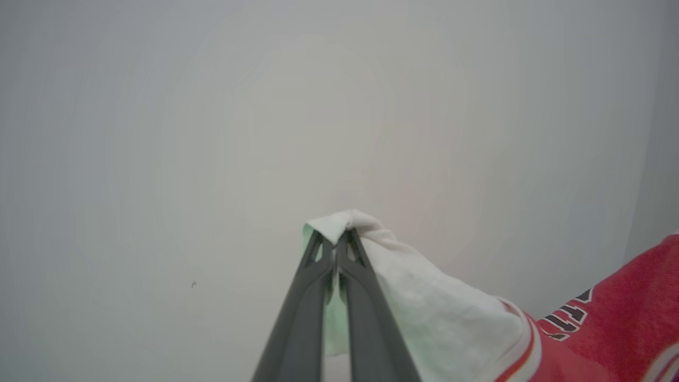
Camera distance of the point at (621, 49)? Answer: 41.1 cm
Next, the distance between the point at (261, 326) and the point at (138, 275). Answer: 16.1 cm
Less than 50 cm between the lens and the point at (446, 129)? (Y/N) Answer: Y
